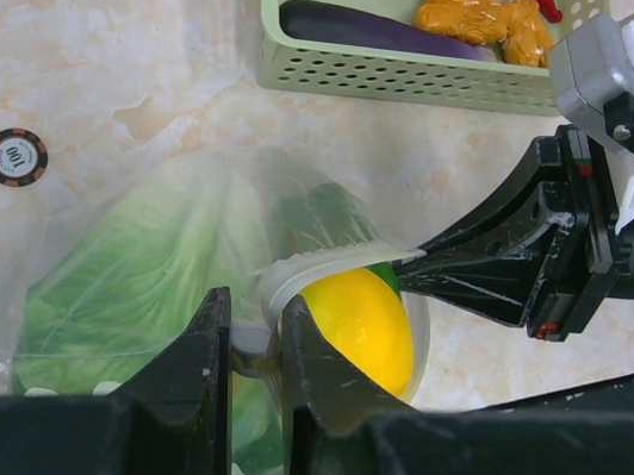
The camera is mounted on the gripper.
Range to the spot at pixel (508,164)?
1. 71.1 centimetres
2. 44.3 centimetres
2.

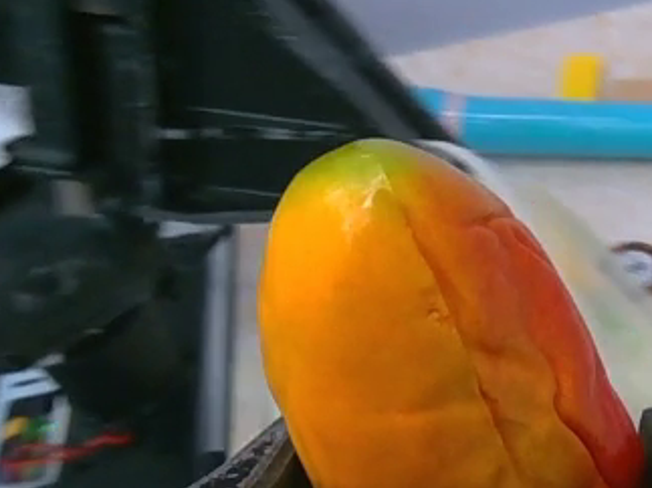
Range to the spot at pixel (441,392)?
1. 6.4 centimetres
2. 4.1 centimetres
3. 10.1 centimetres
3.

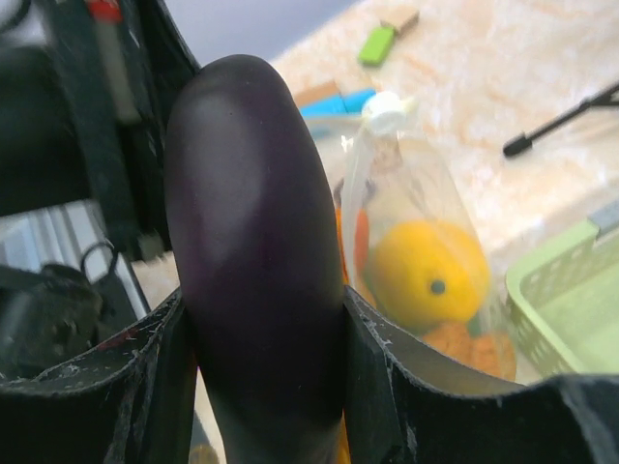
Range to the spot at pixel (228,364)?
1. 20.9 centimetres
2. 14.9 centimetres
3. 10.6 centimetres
3.

